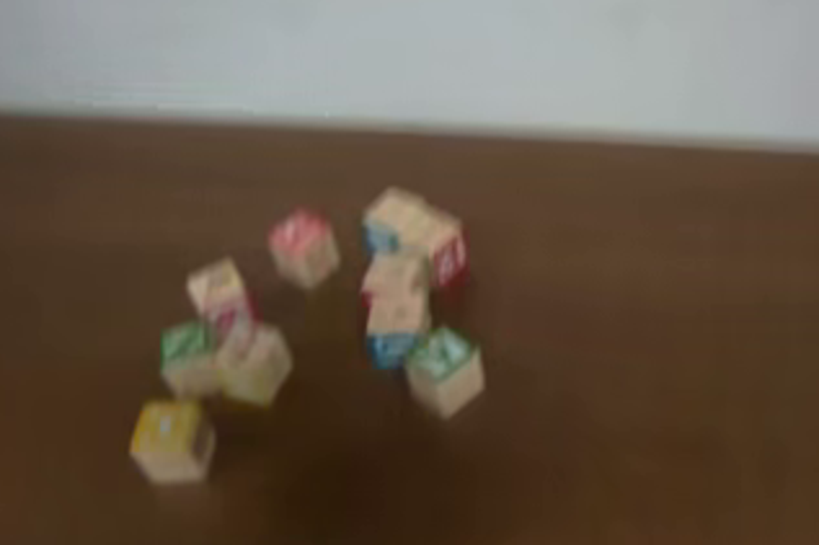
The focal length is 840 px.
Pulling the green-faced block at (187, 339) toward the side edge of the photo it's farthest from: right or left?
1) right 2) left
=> 1
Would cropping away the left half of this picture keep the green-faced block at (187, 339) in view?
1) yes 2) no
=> 2
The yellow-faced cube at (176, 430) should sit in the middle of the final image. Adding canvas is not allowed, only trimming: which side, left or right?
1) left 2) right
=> 2
